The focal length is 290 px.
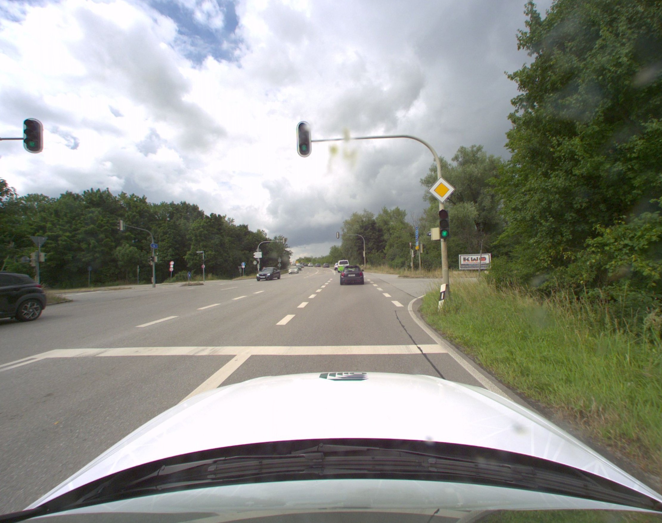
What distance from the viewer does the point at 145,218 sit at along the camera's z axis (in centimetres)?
5142

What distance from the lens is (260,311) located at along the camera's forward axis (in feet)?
32.1

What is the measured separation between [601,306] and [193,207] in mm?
65569

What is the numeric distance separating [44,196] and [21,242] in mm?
9337

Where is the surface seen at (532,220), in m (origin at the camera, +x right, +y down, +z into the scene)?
(6.46, -1.30, 9.04)

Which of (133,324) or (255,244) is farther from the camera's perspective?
(255,244)

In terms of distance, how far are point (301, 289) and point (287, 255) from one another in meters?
61.6

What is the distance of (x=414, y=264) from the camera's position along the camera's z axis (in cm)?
3733

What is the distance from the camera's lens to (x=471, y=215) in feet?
121

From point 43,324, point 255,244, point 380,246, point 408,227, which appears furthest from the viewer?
point 255,244

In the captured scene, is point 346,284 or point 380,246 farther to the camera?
point 380,246

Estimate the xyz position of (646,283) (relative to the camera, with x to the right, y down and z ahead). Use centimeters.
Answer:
(643, 44, 569)

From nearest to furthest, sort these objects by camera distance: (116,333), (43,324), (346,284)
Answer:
(116,333) < (43,324) < (346,284)

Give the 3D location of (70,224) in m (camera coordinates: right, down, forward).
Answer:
(-38.09, -5.30, 43.57)

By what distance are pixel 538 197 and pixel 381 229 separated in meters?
51.9

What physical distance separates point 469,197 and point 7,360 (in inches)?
1782

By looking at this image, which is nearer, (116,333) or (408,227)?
(116,333)

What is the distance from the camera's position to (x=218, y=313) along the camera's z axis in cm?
955

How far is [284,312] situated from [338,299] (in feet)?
12.6

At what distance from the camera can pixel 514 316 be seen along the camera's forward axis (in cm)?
648

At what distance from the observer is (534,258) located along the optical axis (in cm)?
1026

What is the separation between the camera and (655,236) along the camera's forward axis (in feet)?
18.9

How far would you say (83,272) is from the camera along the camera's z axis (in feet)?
147
